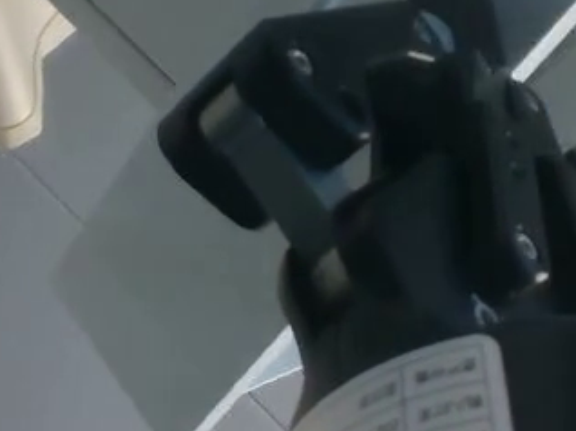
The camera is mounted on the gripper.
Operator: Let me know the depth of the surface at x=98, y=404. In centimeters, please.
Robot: around 131.1cm
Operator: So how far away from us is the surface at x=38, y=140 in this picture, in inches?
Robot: around 54.0in
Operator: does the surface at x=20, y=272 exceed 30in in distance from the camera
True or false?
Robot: true
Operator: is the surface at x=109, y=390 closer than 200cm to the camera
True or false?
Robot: true
